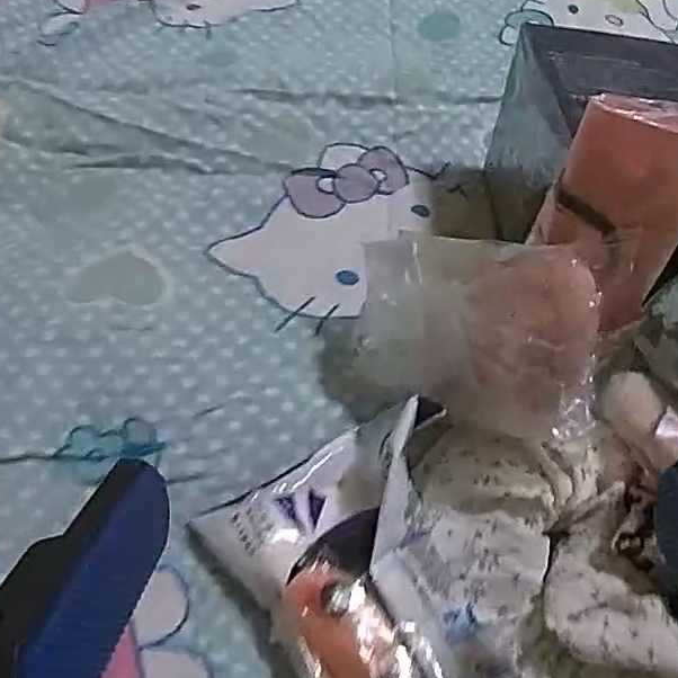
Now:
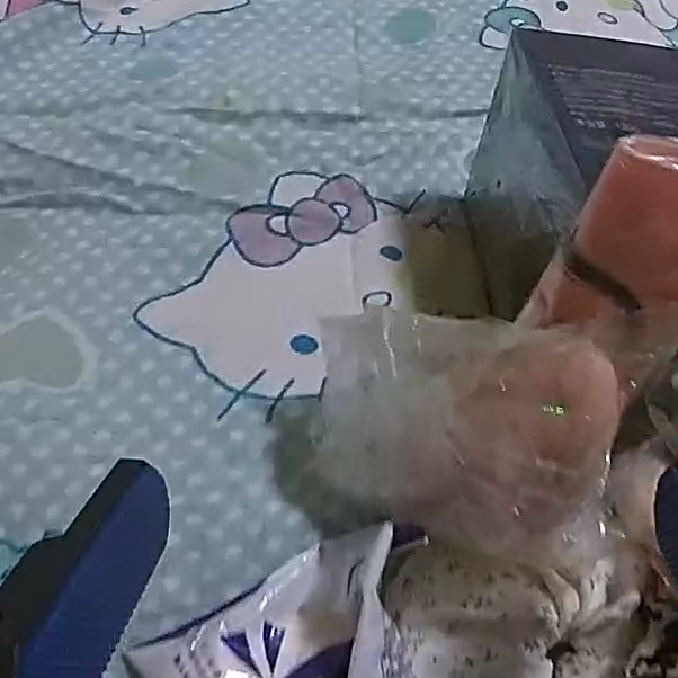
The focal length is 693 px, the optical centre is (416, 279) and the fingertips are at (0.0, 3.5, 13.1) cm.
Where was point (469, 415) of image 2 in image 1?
[478, 306]
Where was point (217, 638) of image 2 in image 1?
[270, 499]
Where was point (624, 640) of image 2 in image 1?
[610, 521]
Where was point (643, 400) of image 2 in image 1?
[629, 328]
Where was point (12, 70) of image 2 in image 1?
[96, 53]
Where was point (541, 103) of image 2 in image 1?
[543, 83]
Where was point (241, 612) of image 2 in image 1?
[290, 481]
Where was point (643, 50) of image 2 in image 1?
[637, 42]
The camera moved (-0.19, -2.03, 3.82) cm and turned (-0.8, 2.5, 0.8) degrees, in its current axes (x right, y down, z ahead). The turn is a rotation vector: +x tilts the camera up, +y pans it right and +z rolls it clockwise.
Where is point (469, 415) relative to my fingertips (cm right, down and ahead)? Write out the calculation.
Match in image 1: (478, 306)
Lens distortion: small
With the camera's turn undone = (478, 306) rotated by (0.8, -2.5, -0.8) degrees = (448, 296)
Shift in y = 296 − 415 = -119 px
Pixels from centre = 296 − 279 = 17 px
Depth = (focal length × move down − pixels from centre × move ahead) ÷ shift = (693 × (-2.03) − 17 × 3.82) ÷ (-119) = (-1406.79 − 64.94) ÷ (-119) = -1471.73 ÷ (-119) = 12.4 cm
Right of the camera = (x − centre x) × depth ÷ focal length = (469 − 416) × 12.4 ÷ 693 = 0.9 cm
Down from the camera = (y − centre y) × depth ÷ focal length = (415 − 279) × 12.4 ÷ 693 = 2.4 cm
From the fingertips = (right, down, depth) − fingertips = (0.9, 2.4, 12.4) − (0.0, 3.5, 13.1) = (0.9, -1.1, -0.7) cm
Would the fingertips close on that exact spot? maybe
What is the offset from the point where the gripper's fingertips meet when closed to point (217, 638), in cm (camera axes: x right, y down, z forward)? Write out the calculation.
Match in image 1: (270, 499)
Lens distortion: too large to triangulate
Depth ≈ 12.2 cm
Right of the camera ≈ -4.0 cm
Down from the camera ≈ 7.2 cm
From the fingertips = (right, down, depth) − fingertips = (-4.0, 7.2, 12.2) − (0.0, 3.5, 13.1) = (-4.0, 3.7, -0.9) cm
Would the fingertips close on that exact spot? no
